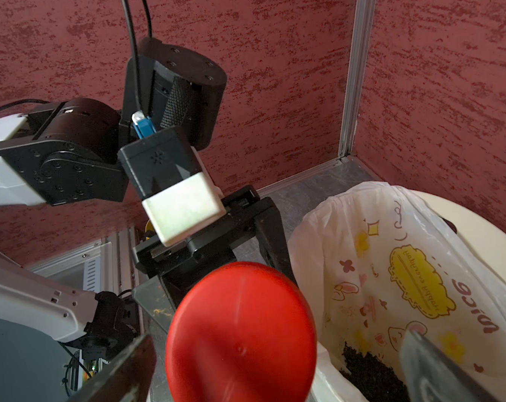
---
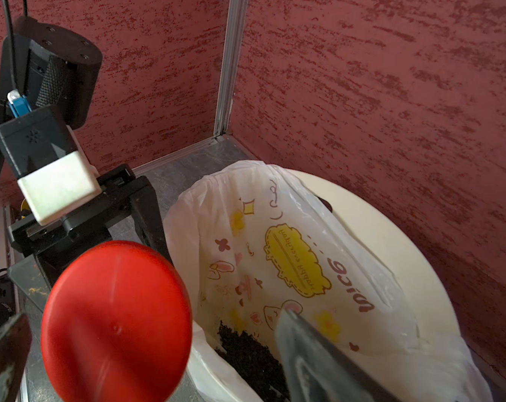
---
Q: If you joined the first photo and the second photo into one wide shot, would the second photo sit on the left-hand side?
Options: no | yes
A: no
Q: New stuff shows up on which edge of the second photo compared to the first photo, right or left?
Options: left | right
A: right
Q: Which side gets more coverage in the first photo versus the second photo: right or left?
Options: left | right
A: left
